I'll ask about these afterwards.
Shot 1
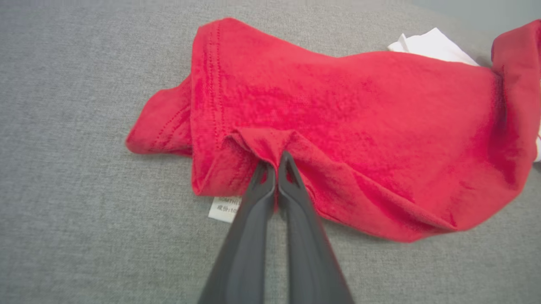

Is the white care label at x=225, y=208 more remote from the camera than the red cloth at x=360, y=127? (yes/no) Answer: no
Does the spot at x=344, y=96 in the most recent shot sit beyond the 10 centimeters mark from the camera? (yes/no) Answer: yes
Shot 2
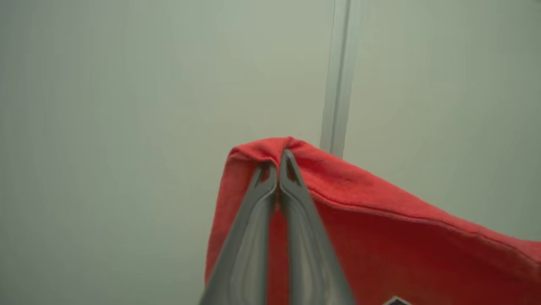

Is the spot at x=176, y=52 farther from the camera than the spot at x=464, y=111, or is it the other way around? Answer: the spot at x=464, y=111
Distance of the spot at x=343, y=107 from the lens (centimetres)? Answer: roughly 51.1 centimeters
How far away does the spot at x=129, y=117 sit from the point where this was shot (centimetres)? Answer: roughly 43.6 centimeters
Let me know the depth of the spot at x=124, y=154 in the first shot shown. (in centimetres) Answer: roughly 12.4 centimeters
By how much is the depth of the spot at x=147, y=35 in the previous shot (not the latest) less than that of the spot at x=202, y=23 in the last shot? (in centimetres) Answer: 26.6 centimeters
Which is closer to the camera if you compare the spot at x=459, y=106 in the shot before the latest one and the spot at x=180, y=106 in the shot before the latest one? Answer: the spot at x=180, y=106 in the shot before the latest one
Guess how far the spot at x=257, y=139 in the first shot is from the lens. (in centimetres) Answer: roughly 10.0 centimeters
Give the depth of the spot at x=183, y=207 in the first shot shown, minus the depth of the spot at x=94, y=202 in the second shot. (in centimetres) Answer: -32.7 centimeters
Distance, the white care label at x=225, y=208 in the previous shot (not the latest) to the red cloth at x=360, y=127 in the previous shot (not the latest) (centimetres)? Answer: roughly 10.5 centimeters
